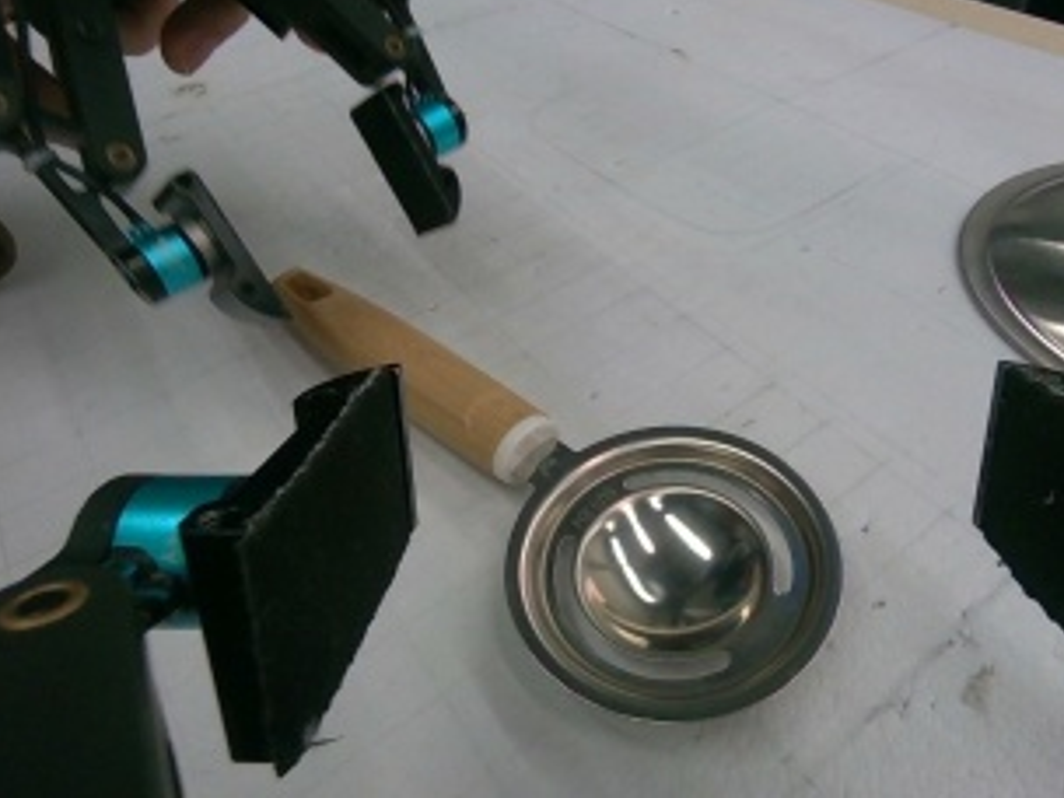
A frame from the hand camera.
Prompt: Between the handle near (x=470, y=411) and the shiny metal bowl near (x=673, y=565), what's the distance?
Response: 63 mm

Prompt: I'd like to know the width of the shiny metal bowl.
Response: 71 mm

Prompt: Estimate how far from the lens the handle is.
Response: 190 mm

